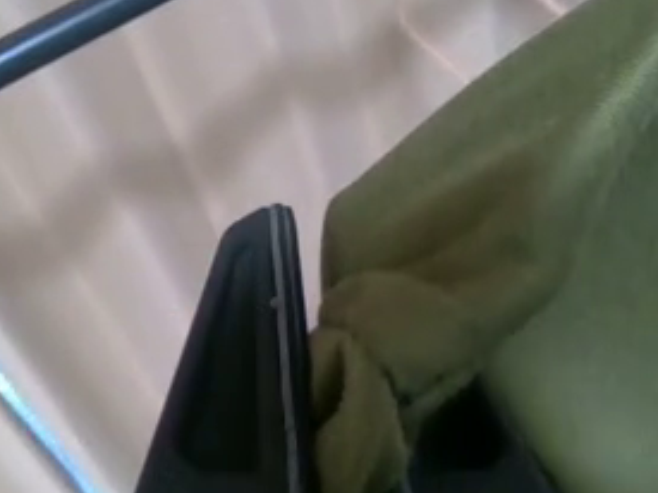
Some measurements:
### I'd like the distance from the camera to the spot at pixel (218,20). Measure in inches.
25 inches

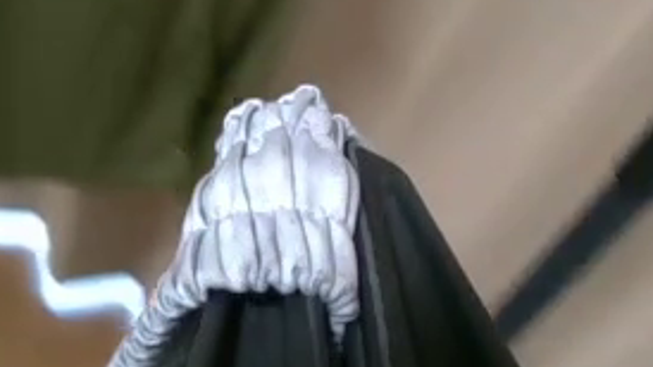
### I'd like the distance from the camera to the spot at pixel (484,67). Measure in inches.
24 inches

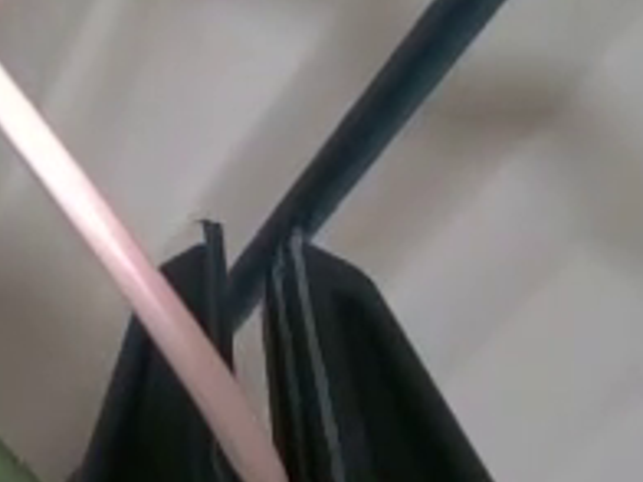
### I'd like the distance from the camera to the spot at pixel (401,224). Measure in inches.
29 inches

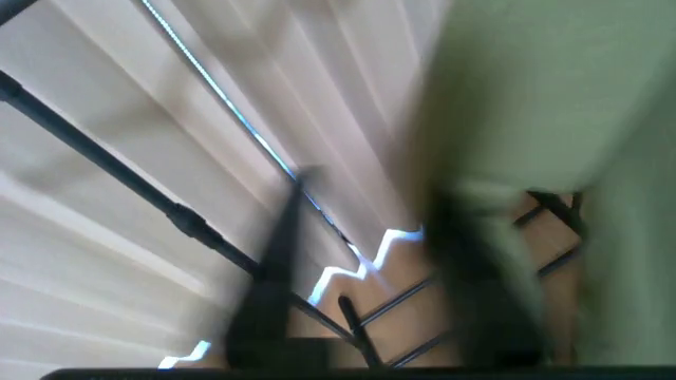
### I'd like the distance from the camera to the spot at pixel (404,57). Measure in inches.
28 inches

